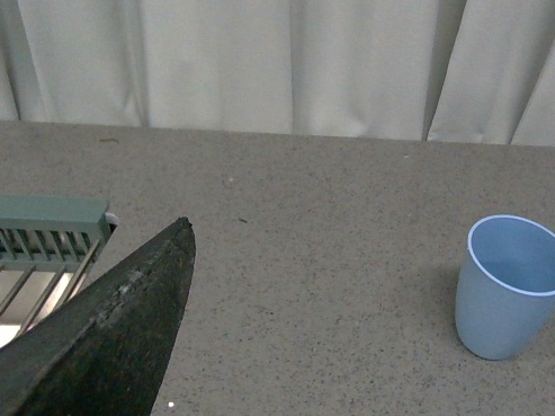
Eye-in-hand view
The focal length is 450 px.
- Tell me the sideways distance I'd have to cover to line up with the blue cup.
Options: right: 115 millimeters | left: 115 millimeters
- right: 115 millimeters
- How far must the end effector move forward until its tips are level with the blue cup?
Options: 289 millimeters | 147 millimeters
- 147 millimeters
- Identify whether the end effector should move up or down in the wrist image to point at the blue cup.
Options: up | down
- down
